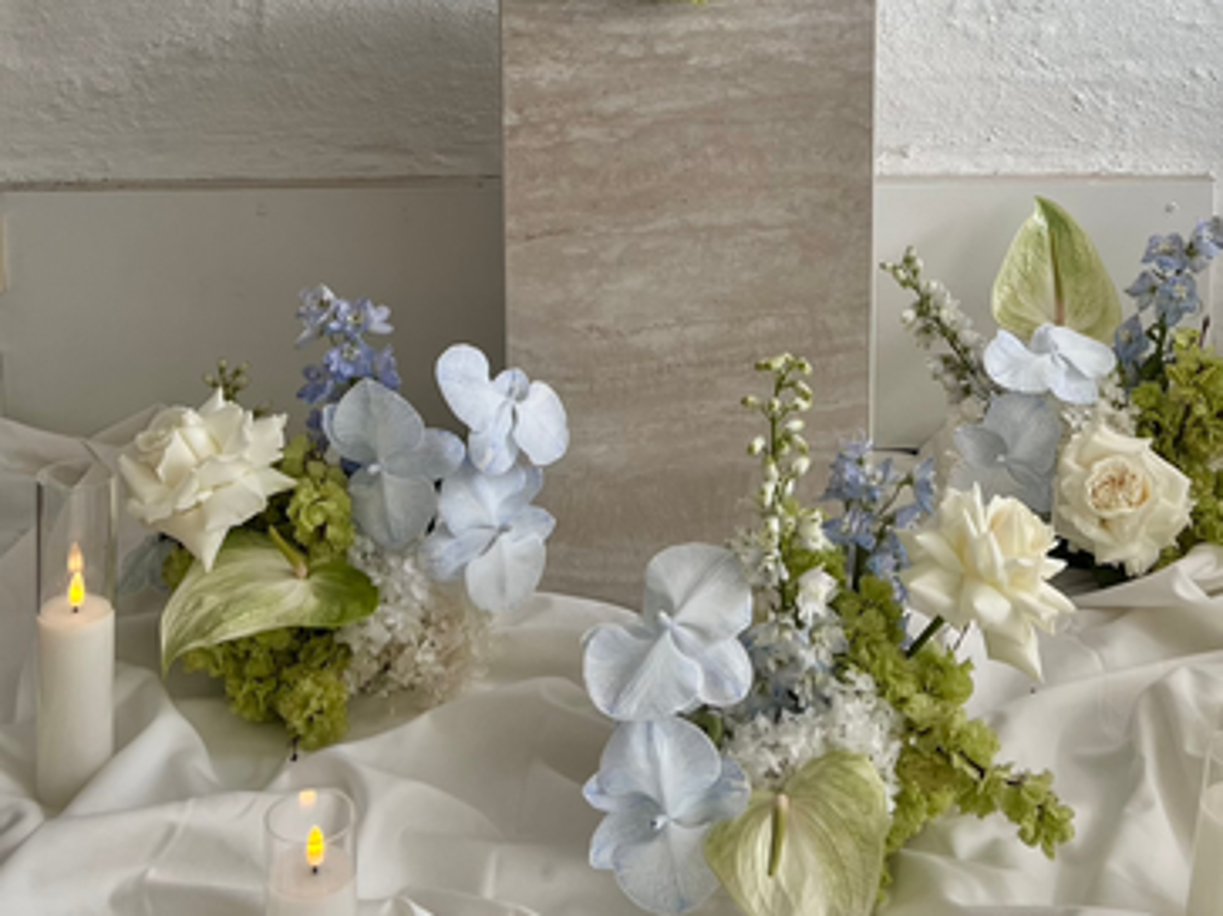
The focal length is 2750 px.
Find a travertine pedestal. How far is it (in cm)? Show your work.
Position in the image: (685, 240)
Edges: (631, 597), (719, 5)
Size in pixels = √((719 - 631)² + (597 - 5)²) = 599 px
Physical size ≈ 42.7 cm
Distance from the camera = focal length × physical size / size in pixels = 2750 × 42.7 / 599 = 196.0 cm
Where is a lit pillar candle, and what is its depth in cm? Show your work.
Position in the image: (75, 634)
Edges: (65, 803), (79, 473)
Size in pixels = √((79 - 65)² + (803 - 473)²) = 330 px
Physical size ≈ 21.3 cm
Distance from the camera = focal length × physical size / size in pixels = 2750 × 21.3 / 330 = 177.5 cm
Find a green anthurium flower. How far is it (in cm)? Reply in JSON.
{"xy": [810, 857], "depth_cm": 162.9}
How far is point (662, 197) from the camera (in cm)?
195.3
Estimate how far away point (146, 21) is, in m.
2.32
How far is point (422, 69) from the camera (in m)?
2.33
